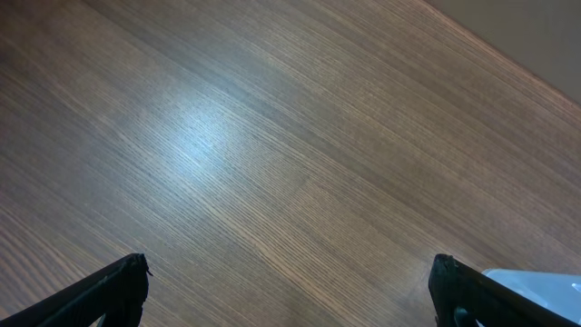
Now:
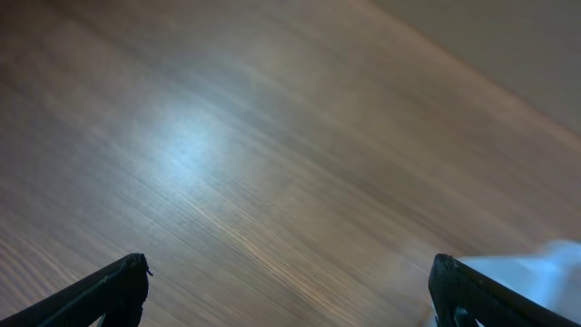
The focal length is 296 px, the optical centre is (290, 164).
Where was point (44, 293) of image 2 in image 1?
[51, 289]
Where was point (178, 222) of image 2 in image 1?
[188, 219]
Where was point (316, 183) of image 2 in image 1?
[335, 182]
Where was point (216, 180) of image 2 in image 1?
[228, 176]
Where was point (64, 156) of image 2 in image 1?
[70, 146]
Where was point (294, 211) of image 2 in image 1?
[311, 211]
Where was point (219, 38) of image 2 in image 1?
[234, 21]
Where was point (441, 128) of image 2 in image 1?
[475, 124]
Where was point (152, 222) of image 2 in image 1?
[161, 219]
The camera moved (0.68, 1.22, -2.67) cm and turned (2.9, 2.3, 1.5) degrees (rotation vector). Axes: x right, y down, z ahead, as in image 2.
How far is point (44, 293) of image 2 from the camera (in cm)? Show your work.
In image 1: (51, 289)
Lens distortion: small
Without the rotation = (51, 289) rotated by (-2.9, -2.3, -1.5) degrees = (28, 319)
Disparity in y = 319 − 293 = 26 px
Pixels from centre = 319 − 164 = 155 px
Depth = (focal length × move down − pixels from centre × move ahead) ÷ disparity = (296 × 1.22 − 155 × (-2.67)) ÷ 26 = (361.12 − (-413.85)) ÷ 26 = 774.97 ÷ 26 = 29.8 cm
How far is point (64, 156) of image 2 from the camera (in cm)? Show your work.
In image 1: (70, 146)
Lens distortion: small
Without the rotation = (70, 146) rotated by (-2.9, -2.3, -1.5) degrees = (51, 167)
Disparity in x = 51 − 64 = -13 px
Pixels from centre = 51 − 290 = -239 px
Depth = (focal length × move right − pixels from centre × move ahead) ÷ disparity = (296 × 0.68 − (-239) × (-2.67)) ÷ (-13) = (201.28 − 638.13) ÷ (-13) = -436.85 ÷ (-13) = 33.6 cm
